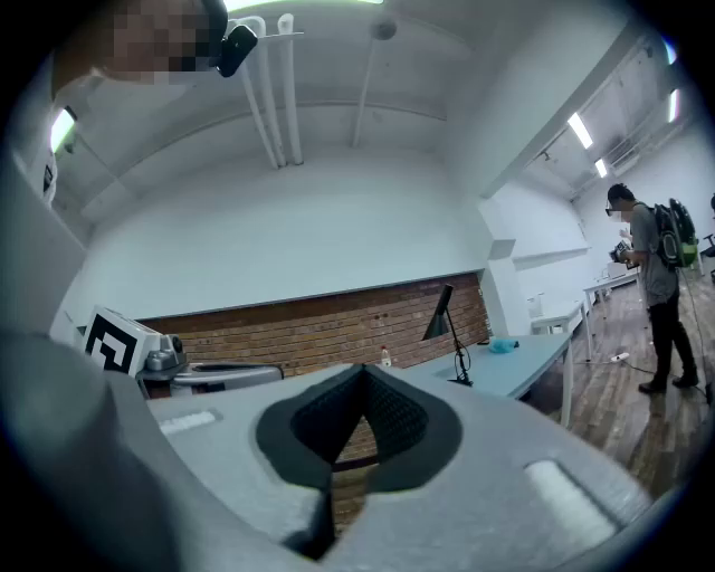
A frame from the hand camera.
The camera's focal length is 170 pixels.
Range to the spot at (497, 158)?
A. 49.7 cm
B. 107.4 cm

B

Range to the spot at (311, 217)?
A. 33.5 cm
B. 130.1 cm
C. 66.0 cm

B

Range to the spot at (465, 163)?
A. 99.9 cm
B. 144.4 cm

B

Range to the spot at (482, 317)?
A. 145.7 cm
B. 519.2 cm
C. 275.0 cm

A

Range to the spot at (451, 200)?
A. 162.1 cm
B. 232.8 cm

A

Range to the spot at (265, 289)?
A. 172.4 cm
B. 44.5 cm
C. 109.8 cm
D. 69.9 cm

C

